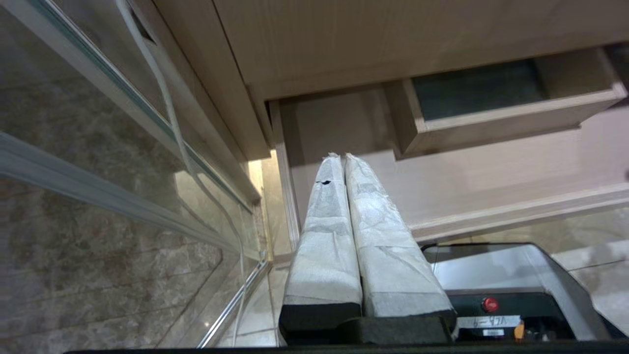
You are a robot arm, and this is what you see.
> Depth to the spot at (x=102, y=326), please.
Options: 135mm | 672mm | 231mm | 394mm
672mm
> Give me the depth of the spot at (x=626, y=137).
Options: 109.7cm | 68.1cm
68.1cm
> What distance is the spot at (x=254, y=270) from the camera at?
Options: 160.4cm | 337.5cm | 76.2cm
76.2cm
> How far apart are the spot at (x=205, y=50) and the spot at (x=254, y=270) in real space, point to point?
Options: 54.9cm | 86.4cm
54.9cm
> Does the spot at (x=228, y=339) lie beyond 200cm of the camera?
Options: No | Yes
No
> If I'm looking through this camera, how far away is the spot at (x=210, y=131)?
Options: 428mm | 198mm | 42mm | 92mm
428mm
